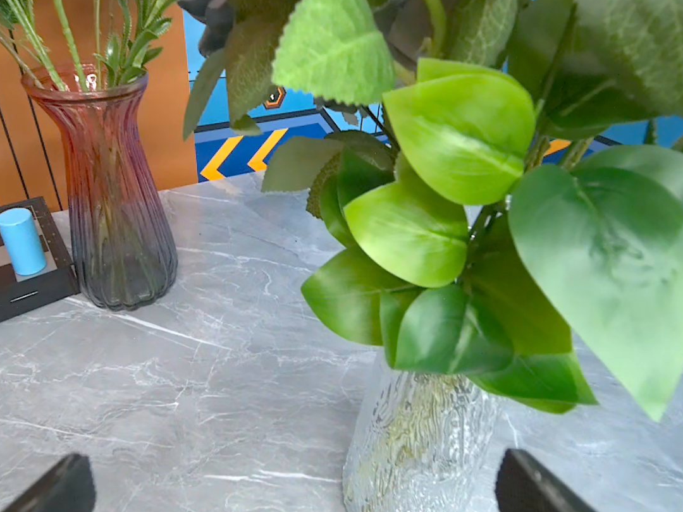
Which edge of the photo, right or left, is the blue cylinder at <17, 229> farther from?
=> Right.
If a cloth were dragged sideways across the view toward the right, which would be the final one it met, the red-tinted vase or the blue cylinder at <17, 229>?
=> The red-tinted vase.
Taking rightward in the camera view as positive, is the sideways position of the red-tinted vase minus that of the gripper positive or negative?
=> Negative.
